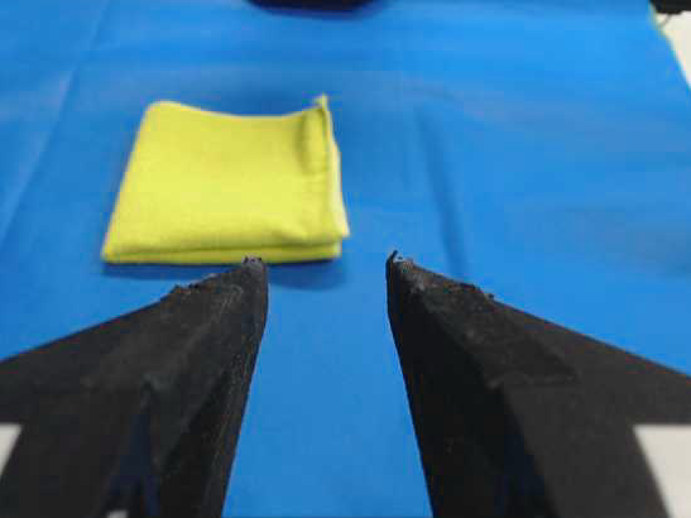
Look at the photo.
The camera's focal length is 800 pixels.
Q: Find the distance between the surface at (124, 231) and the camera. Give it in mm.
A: 477
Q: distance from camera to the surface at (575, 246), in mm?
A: 518
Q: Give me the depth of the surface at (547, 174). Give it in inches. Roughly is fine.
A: 23
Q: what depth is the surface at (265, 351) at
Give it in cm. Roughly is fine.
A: 44
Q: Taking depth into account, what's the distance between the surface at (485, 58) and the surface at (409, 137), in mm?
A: 143
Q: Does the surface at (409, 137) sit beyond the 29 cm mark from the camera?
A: Yes
